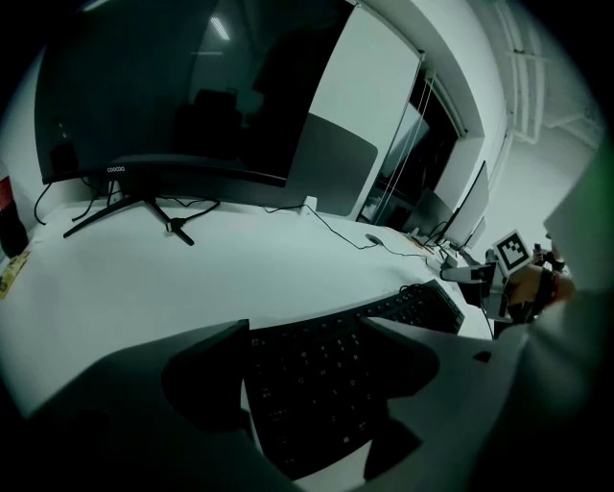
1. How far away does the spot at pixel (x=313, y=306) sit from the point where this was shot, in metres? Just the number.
0.19
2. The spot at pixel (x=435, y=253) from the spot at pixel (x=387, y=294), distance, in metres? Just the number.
0.64
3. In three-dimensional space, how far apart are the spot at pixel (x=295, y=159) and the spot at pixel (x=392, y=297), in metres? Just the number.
0.35
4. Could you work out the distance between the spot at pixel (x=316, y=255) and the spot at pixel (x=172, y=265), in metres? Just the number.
0.24
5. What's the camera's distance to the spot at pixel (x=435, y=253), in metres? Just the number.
0.61
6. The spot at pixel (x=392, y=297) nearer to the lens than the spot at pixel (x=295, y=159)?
yes
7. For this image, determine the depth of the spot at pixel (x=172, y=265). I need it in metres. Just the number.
0.16
